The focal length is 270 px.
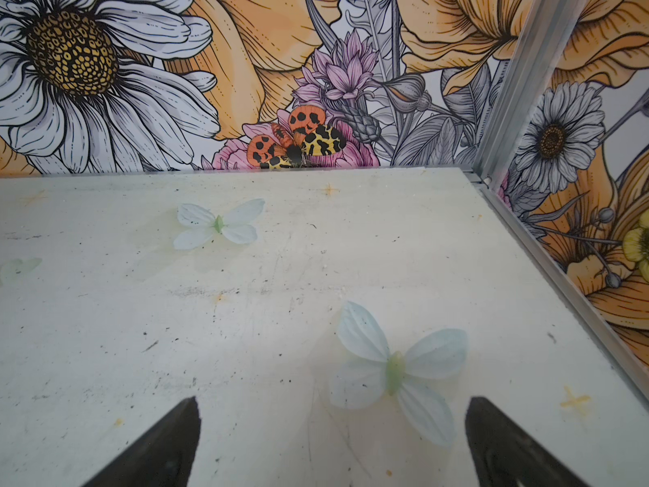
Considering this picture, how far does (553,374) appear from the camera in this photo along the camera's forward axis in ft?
0.625

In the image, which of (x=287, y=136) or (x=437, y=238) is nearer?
(x=437, y=238)

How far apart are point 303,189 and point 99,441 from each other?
29.4cm

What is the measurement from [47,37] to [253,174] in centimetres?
26.2

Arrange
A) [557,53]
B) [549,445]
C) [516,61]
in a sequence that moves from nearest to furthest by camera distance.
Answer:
[549,445] < [557,53] < [516,61]

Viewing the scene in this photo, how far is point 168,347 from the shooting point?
0.212 m

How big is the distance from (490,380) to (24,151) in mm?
641

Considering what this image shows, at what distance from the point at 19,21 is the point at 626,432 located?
0.658 meters

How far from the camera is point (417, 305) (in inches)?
9.29

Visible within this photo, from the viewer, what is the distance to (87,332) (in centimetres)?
22.3

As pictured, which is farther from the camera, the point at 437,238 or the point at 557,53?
the point at 557,53

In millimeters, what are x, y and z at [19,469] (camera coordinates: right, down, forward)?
(-179, 124, 158)

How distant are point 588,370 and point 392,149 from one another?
34.9cm

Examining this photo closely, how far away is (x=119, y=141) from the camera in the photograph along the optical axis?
1.361 ft

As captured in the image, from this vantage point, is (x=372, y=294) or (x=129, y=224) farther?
(x=129, y=224)

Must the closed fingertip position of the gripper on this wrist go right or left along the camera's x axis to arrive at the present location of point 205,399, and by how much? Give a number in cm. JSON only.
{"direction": "left", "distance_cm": 8.2}

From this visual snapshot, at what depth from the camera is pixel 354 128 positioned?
0.417 metres

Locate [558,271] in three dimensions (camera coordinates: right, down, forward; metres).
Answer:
(0.291, 0.033, 0.327)

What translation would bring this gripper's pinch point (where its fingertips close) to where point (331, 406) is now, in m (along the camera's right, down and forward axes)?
(0.003, 0.048, 0.086)

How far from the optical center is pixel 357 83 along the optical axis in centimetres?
37.9

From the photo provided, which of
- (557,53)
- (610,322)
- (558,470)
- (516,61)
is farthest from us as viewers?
(516,61)

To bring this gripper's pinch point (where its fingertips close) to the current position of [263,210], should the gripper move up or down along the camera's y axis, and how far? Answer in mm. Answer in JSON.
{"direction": "up", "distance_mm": 92}

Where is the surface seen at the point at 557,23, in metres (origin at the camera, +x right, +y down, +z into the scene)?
(0.271, -0.239, 0.322)

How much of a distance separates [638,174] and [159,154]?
22.78 inches

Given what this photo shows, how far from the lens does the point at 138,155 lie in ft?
1.406

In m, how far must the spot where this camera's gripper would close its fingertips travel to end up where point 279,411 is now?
0.103

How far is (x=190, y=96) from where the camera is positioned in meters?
0.381
